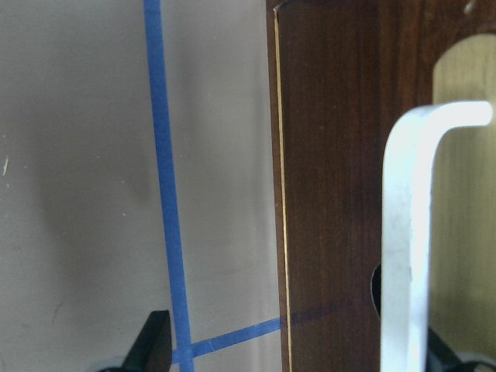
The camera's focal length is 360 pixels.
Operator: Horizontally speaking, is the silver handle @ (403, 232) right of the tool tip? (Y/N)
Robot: Y
